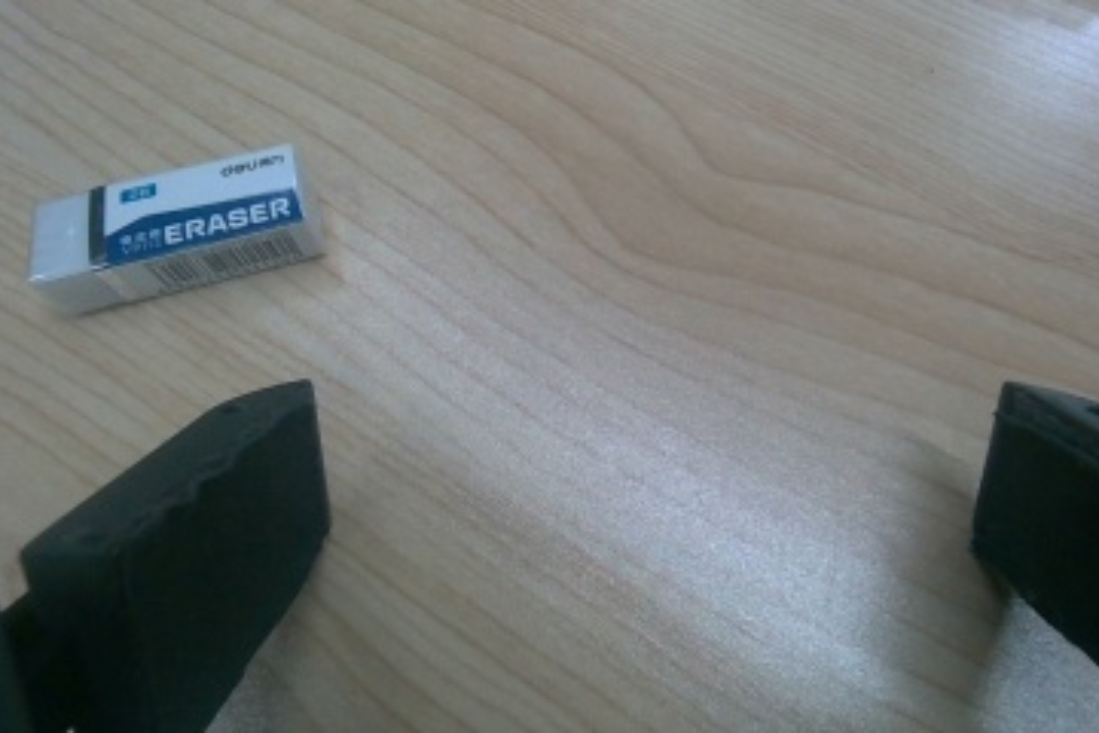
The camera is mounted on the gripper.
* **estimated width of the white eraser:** 0.8 inches
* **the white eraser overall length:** 1.7 inches
